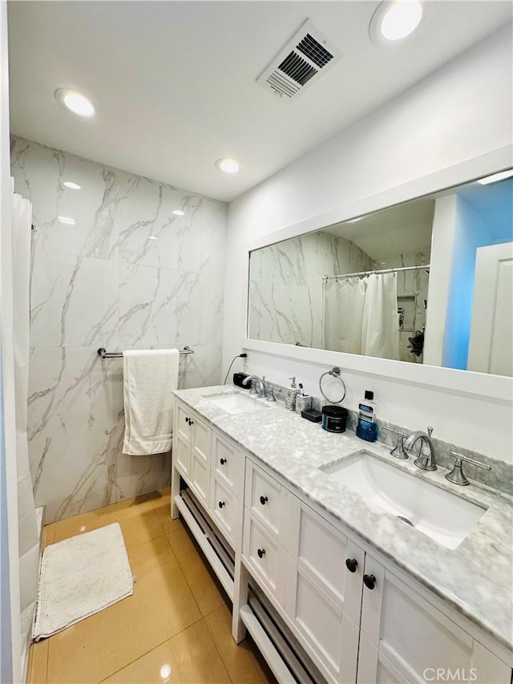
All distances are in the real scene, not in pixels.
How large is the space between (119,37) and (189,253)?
126 cm

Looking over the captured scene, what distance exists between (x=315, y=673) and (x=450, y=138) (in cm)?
205

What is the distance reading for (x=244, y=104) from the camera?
1279 millimetres

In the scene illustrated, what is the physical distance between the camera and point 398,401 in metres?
1.18

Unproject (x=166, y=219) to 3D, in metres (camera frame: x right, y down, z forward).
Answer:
(-0.70, -0.95, 2.08)

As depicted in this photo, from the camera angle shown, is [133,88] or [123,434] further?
[123,434]

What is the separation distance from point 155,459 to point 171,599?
0.96 m

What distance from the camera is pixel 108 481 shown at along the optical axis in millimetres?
1990

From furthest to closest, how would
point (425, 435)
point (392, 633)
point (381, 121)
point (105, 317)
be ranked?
point (105, 317), point (381, 121), point (425, 435), point (392, 633)

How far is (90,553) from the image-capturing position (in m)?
1.59

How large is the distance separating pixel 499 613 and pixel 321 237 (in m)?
1.53

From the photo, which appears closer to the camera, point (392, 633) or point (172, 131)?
point (392, 633)

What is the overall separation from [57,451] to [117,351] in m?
0.76

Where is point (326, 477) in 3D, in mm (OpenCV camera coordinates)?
(242, 467, 924)

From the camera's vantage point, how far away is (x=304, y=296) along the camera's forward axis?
1.71m

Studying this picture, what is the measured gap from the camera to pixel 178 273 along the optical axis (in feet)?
7.06

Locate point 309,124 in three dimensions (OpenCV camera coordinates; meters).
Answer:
(0.27, -1.12, 1.39)

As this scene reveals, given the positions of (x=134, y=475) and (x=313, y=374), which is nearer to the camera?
(x=313, y=374)

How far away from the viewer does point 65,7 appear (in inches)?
35.9

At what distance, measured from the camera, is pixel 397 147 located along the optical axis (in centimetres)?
118

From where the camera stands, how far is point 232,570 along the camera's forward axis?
135cm

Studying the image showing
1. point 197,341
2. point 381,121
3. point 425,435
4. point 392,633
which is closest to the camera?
point 392,633

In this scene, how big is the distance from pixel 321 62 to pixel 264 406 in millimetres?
1686
